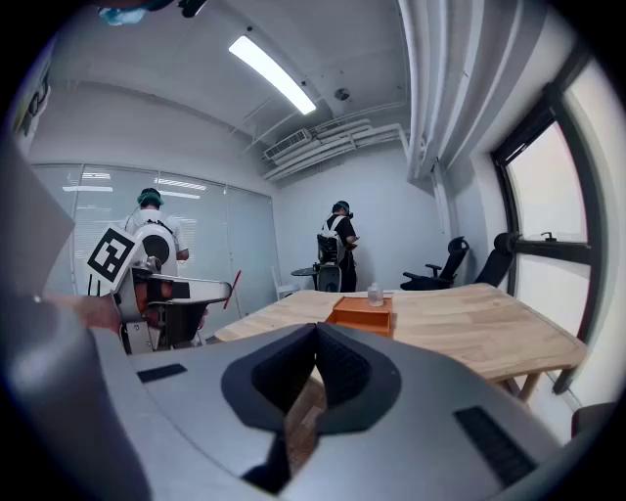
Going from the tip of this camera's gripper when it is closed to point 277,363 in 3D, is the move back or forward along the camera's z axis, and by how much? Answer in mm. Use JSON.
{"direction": "back", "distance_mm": 40}

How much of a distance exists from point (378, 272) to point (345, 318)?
6.698ft

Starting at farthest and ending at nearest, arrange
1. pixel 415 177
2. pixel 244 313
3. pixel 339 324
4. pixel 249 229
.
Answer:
pixel 249 229
pixel 244 313
pixel 415 177
pixel 339 324

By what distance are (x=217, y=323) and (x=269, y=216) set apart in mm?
2284

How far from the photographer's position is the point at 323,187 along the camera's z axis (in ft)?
9.172

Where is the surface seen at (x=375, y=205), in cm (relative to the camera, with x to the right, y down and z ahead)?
(102.4, -76.9, 236.6)

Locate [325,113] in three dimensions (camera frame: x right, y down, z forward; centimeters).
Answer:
(17.6, -242.4, 205.4)

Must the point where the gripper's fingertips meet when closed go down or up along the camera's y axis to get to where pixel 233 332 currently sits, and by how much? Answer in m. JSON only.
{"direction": "down", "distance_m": 0.333}

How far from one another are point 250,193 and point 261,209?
1.324 feet

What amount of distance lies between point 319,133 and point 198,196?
228.1 cm

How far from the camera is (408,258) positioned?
2152 millimetres

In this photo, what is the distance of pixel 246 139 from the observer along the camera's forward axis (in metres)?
2.544

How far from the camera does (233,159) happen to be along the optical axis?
2.334 metres

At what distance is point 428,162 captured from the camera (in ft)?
4.674

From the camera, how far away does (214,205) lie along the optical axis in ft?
6.855

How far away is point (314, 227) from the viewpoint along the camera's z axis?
9.509ft

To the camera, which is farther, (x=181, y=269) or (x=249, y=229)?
(x=249, y=229)

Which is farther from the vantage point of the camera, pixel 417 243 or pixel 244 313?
pixel 244 313

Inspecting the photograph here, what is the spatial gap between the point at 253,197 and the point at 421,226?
3.094 m

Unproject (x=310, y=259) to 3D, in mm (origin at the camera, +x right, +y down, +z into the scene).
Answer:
(-95, 181, 2960)

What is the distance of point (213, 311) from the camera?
192.0 centimetres

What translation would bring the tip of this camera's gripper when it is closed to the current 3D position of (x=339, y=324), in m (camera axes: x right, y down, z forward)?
(0.113, 0.265, 0.489)

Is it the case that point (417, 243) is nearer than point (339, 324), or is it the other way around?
point (339, 324)

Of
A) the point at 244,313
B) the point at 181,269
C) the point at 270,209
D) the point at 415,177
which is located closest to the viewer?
the point at 181,269

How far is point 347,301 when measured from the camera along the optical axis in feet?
2.248

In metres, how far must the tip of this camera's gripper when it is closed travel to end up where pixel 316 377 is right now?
0.378

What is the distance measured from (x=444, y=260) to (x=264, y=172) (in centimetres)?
371.4
